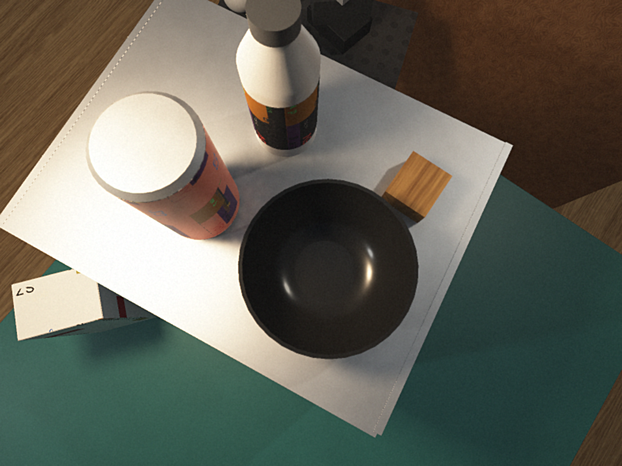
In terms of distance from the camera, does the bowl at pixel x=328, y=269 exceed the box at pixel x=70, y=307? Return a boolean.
False

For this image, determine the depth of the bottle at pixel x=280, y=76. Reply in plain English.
It's about 23.3 centimeters away.

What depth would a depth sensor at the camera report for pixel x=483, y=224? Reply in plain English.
Pixel x=483, y=224 sits about 59.3 centimeters away.

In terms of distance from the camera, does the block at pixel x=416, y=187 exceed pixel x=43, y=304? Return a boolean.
False

